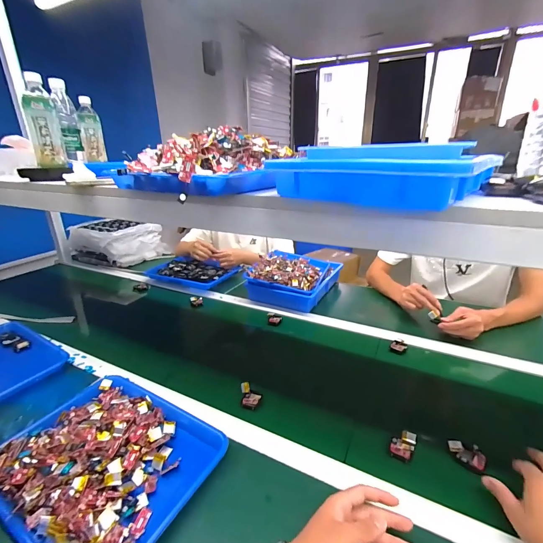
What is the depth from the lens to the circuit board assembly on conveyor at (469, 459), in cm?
49.8
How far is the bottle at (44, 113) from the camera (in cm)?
70.4
